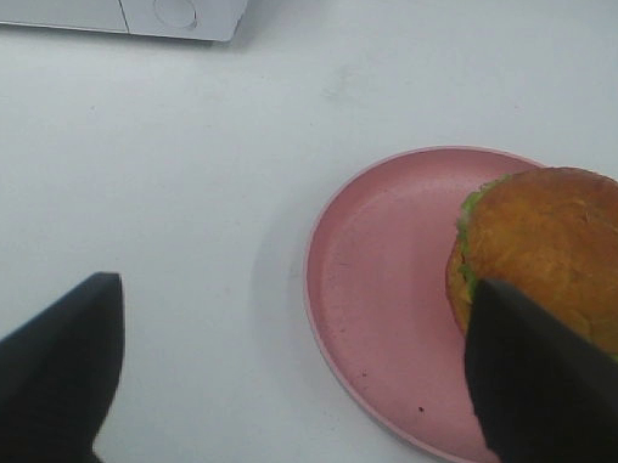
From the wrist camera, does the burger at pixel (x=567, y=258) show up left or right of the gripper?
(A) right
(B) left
A
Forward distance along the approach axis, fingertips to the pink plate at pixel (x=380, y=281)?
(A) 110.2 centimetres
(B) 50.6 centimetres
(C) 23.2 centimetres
C
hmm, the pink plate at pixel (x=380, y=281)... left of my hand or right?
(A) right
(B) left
A
